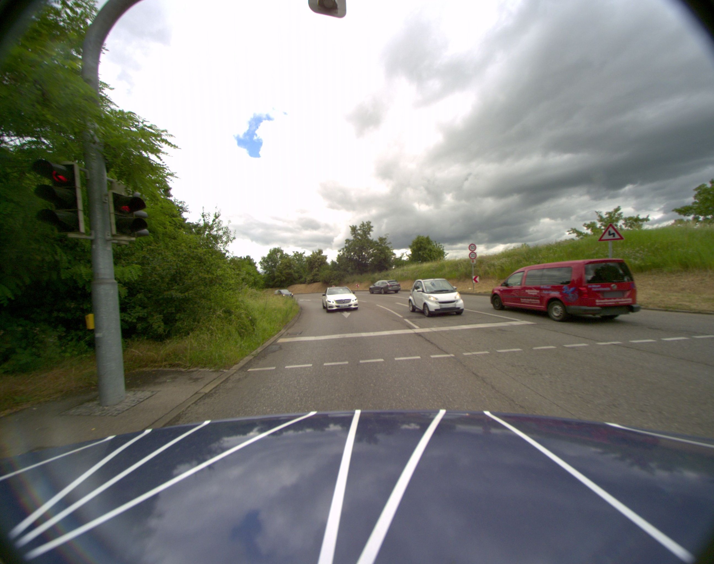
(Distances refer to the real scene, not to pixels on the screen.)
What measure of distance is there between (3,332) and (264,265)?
58.0 m

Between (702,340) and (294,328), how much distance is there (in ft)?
35.9

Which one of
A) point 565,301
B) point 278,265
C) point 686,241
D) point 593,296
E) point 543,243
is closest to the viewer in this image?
point 593,296

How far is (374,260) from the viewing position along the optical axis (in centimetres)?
4242

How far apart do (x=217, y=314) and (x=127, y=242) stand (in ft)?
11.9

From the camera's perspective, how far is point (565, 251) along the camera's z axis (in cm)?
1733

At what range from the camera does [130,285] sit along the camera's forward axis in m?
4.53

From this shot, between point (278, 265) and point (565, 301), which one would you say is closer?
point (565, 301)

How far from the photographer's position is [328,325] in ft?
34.4

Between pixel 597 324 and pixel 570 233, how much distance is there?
115ft

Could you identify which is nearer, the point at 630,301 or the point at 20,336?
the point at 20,336

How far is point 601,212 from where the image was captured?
30629 millimetres

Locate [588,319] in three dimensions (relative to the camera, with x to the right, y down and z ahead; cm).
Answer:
(603, 92, 657)

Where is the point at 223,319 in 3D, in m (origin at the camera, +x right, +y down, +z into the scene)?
(-3.62, 0.92, 6.75)

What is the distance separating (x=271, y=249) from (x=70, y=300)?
5826 cm

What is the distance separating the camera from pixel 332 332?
8.72 meters

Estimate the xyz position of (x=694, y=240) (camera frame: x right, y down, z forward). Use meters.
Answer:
(16.71, -2.19, 12.47)

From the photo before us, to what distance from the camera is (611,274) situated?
6.02m

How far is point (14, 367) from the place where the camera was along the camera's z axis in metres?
3.79

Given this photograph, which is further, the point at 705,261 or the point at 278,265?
the point at 278,265

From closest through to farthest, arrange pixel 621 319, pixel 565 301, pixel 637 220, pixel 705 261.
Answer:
pixel 621 319
pixel 565 301
pixel 705 261
pixel 637 220

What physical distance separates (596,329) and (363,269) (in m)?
42.6

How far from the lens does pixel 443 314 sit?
31.4 ft
